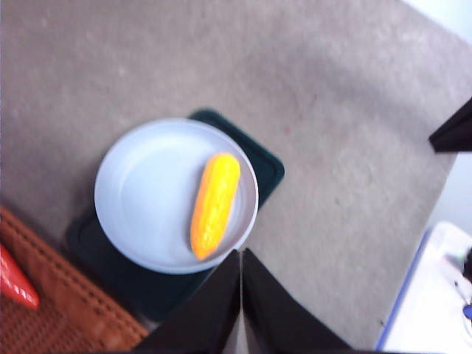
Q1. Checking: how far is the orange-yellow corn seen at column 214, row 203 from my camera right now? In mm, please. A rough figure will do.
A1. 419

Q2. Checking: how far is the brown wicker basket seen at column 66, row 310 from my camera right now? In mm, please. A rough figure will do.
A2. 354

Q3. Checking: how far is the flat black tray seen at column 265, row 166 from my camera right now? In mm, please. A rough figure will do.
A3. 498

